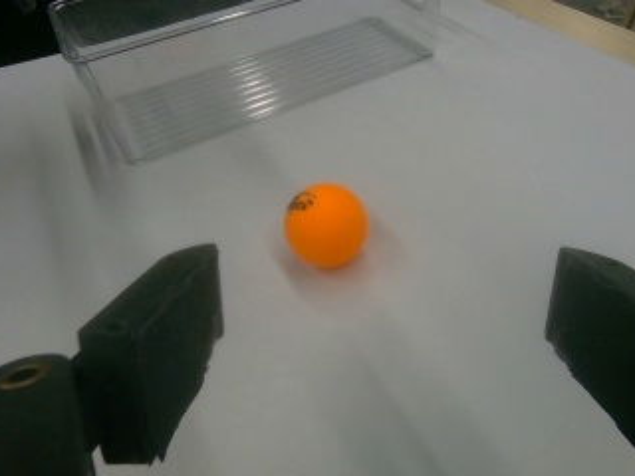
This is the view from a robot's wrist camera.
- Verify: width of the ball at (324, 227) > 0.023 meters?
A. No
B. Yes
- B
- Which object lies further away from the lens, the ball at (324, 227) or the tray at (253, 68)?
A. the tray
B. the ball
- A
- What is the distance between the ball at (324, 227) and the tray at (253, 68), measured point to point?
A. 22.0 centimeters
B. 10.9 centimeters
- A
